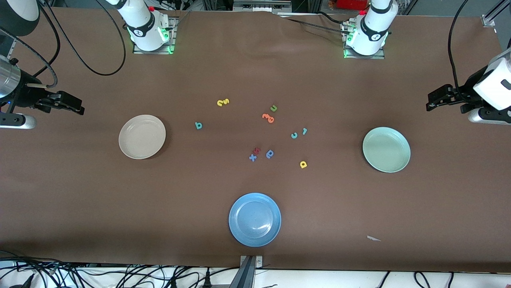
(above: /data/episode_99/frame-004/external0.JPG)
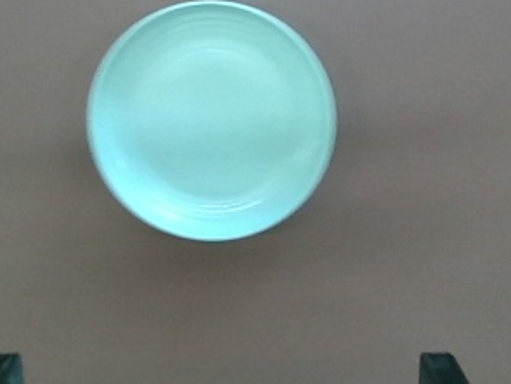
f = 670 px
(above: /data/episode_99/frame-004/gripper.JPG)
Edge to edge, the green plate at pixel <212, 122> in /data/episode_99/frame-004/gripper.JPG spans 203 mm.
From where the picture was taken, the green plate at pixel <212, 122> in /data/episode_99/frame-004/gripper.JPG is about 566 mm away.
